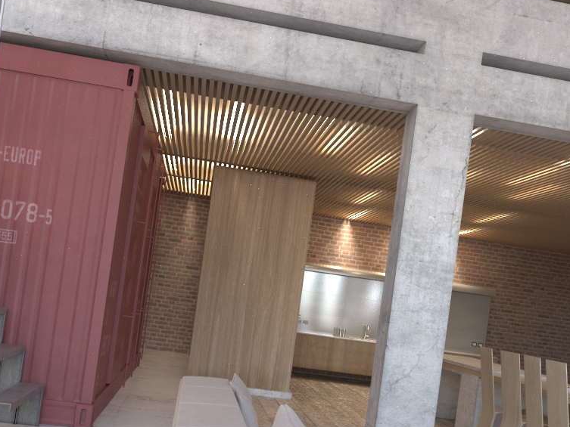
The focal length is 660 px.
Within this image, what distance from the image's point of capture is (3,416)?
522cm

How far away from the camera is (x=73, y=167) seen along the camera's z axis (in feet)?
18.5

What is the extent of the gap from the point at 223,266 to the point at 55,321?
413 centimetres

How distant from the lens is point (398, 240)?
231 inches

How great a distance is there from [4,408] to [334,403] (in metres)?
5.41

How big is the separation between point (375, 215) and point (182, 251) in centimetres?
391

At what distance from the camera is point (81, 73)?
5723mm

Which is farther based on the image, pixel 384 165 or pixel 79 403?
pixel 384 165

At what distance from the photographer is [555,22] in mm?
6242

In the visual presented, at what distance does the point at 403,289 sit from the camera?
18.9 feet

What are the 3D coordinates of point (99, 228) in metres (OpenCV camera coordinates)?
(-1.56, 0.13, 5.62)

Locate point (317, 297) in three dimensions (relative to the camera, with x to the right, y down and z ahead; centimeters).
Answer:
(65, 168, 1318)

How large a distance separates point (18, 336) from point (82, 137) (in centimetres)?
175

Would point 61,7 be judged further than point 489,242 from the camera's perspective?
No

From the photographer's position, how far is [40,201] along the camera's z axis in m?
5.57

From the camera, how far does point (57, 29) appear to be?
5642 mm

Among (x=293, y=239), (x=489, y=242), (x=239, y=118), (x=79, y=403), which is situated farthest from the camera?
(x=489, y=242)

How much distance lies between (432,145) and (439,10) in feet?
3.90

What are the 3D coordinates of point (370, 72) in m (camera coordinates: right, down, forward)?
(0.74, -1.21, 5.95)

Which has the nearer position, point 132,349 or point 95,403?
point 95,403

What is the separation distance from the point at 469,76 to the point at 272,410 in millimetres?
4602

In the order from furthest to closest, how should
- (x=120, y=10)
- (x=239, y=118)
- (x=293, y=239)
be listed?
1. (x=293, y=239)
2. (x=239, y=118)
3. (x=120, y=10)

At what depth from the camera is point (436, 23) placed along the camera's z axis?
20.0ft
